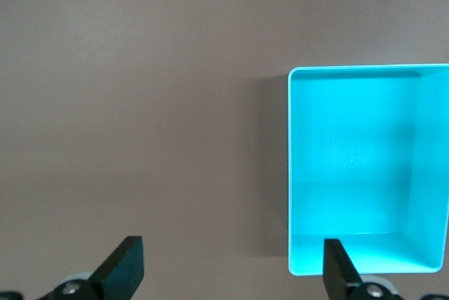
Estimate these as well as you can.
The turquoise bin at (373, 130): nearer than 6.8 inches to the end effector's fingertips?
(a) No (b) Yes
a
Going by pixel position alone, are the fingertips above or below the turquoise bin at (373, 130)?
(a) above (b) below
b
